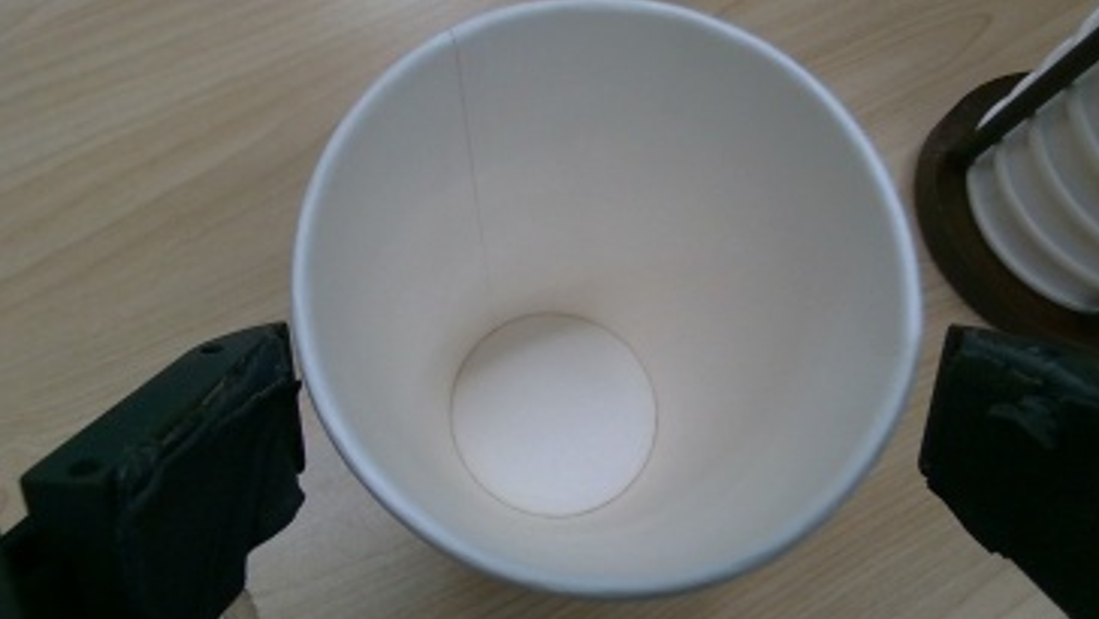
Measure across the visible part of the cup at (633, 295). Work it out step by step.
Real span ≈ 8.0 cm
Edges: (294, 295), (919, 295)
Apparent span = 919 - 294 = 625 px
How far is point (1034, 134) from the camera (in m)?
0.185
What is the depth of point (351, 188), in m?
0.098
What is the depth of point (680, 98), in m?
0.115
